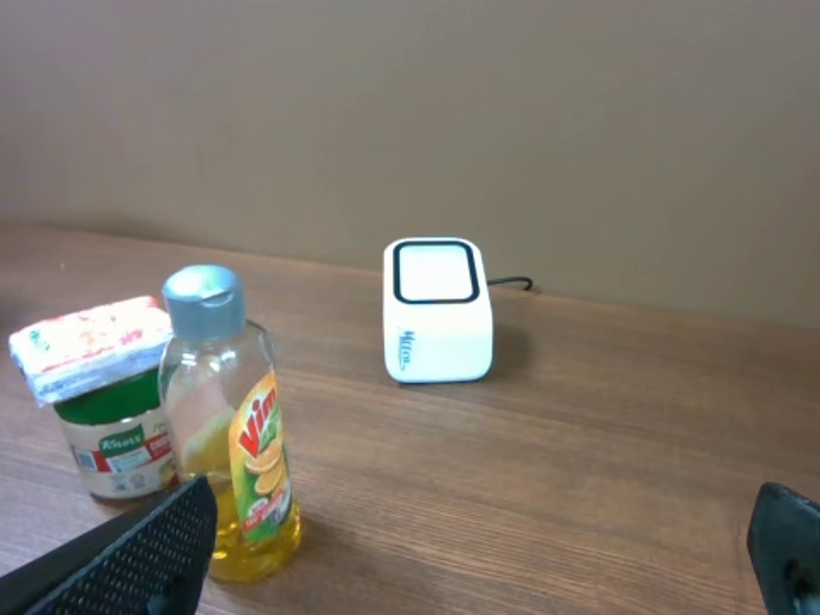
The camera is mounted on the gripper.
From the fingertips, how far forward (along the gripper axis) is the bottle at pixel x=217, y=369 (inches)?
5.4
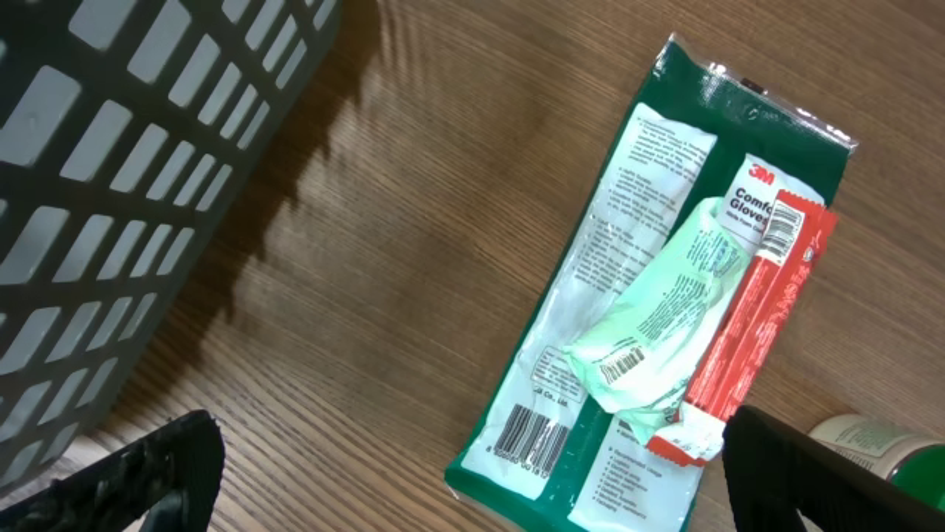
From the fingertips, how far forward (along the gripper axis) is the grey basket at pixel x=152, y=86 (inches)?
4.3
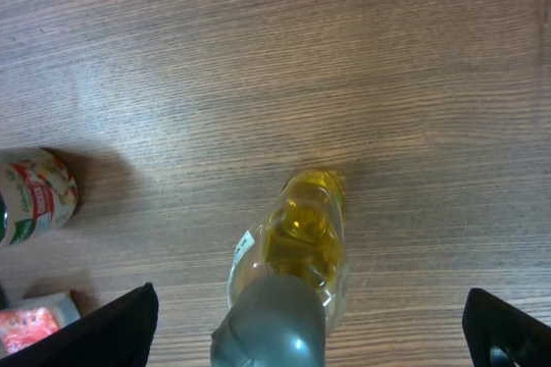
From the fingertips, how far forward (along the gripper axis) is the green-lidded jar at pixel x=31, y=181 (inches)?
4.9
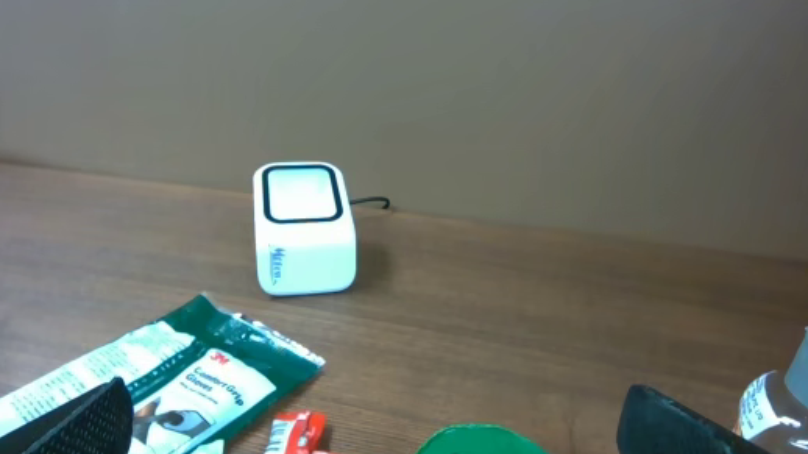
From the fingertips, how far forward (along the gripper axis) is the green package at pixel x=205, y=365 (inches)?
8.2
